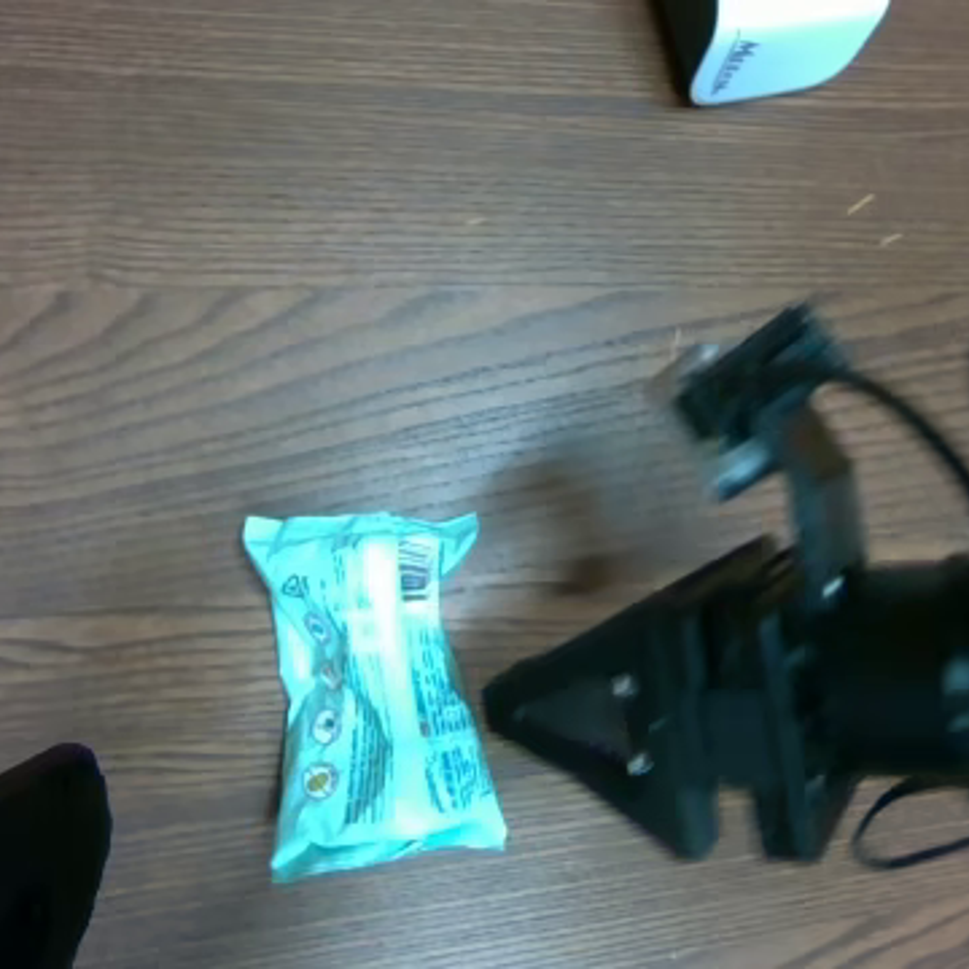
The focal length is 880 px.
Relative to the jaws, the side-to-side position of the teal packet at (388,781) is 56 millimetres left.
Depth-wise, along the approach, the teal packet lies in front of the fingers by 158 millimetres.
